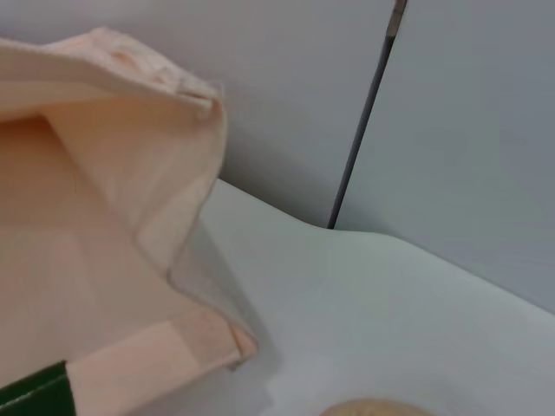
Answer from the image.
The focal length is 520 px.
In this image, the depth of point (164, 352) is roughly 23.9 centimeters.
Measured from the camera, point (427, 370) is 25.2 centimeters away.
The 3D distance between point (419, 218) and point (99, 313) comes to 17.7 centimeters.
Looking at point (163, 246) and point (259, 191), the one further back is point (259, 191).
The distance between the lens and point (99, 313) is 25.0 centimeters.
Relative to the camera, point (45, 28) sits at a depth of 39.3 centimeters.
